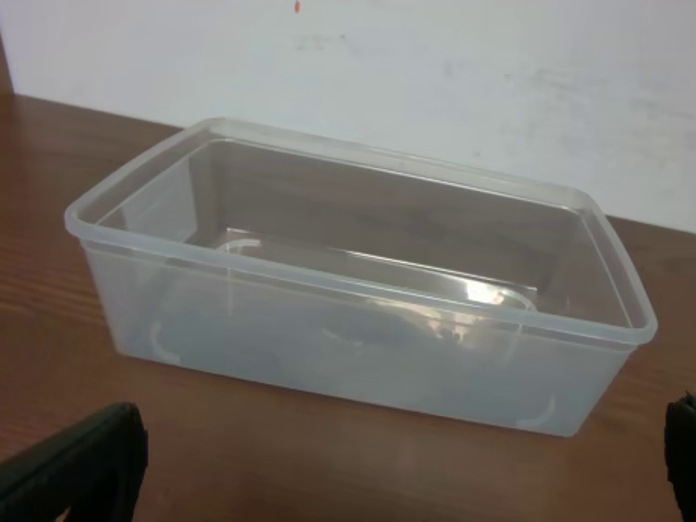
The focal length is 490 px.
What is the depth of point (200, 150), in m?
0.373
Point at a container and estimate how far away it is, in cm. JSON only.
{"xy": [347, 310], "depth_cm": 25.7}
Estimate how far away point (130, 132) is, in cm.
56.9
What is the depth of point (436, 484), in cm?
26.6
